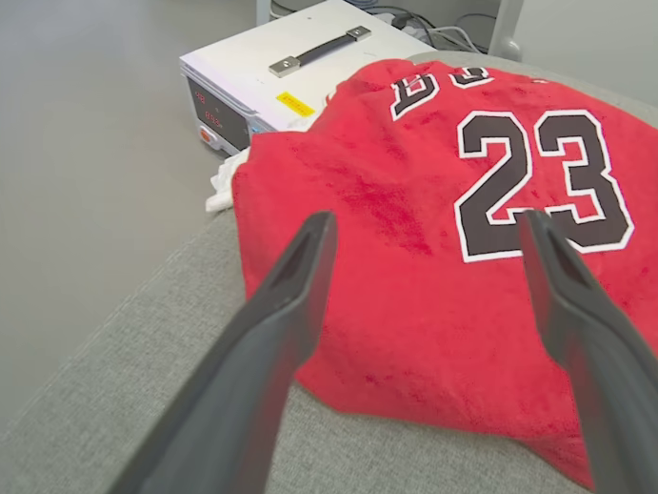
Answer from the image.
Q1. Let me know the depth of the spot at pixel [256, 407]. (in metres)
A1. Depth: 0.072 metres.

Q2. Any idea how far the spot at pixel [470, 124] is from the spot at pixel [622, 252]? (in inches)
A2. The distance is about 3.8 inches.

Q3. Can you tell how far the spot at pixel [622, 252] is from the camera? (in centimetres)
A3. Approximately 20.8 centimetres.

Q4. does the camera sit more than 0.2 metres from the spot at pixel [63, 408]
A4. yep

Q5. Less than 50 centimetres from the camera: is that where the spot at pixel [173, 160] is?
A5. nope

